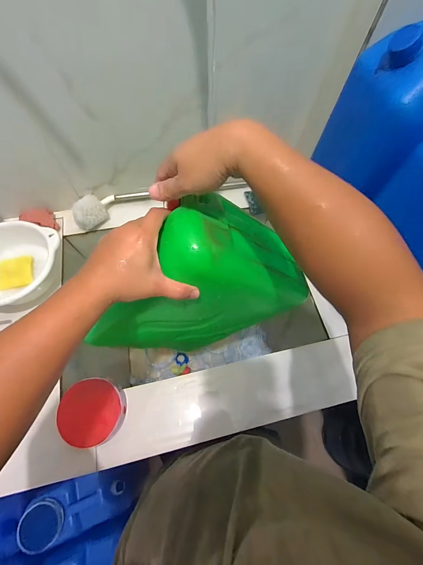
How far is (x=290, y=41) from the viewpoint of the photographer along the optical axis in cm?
47.9

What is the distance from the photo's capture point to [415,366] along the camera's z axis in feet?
0.633

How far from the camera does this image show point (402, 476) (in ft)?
0.573

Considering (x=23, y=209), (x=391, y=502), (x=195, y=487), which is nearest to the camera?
(x=391, y=502)

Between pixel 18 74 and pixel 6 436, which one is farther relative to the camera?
pixel 18 74

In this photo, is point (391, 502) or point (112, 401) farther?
point (112, 401)

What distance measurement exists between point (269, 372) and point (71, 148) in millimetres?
660

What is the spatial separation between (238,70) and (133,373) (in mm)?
916

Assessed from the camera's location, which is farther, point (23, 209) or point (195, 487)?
point (23, 209)

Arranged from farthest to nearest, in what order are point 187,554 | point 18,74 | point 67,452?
point 67,452
point 18,74
point 187,554

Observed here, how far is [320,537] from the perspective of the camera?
0.198m

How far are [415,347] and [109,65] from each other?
635 mm

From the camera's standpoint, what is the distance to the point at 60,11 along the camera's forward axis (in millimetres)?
413

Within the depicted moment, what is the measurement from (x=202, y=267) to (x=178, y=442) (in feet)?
1.320

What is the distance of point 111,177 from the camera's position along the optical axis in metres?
0.640

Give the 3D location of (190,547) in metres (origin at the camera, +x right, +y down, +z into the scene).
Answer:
(-0.023, 0.283, 0.274)

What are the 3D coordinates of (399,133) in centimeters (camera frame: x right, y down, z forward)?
(27.9, -22.0, 37.8)

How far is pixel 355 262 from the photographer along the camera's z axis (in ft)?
0.744

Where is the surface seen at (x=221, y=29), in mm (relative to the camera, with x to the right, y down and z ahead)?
(20, -499, 505)

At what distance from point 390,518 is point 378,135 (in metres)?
0.479

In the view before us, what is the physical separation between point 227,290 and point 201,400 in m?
0.307

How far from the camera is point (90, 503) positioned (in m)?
0.862

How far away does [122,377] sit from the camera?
874 mm
